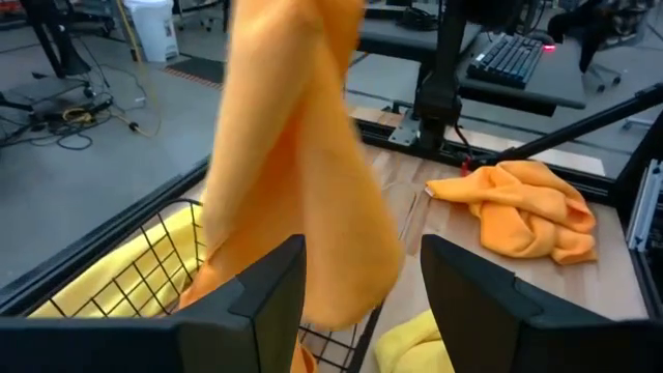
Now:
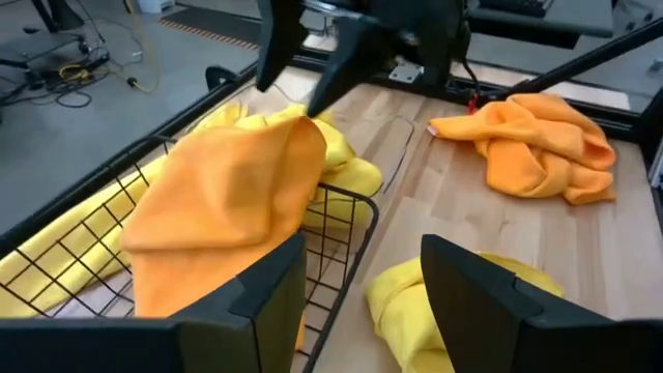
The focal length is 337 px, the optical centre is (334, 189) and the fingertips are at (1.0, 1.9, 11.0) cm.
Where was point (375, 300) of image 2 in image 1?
[384, 358]
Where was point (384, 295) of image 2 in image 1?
[393, 353]
